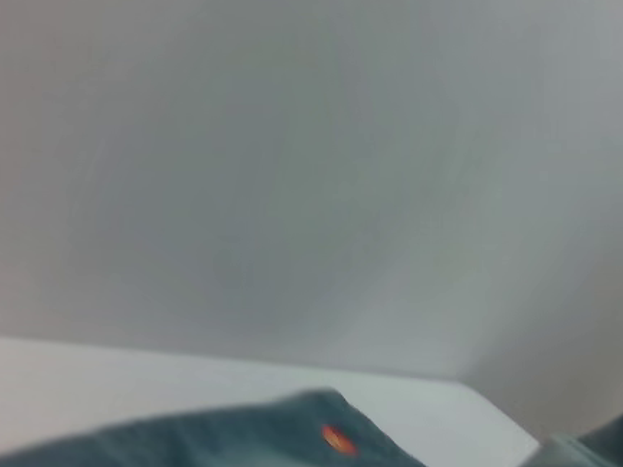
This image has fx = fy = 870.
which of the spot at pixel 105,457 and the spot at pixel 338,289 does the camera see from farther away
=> the spot at pixel 338,289
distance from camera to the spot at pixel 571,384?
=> 114.7cm
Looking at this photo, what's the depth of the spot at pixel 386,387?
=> 77.0cm
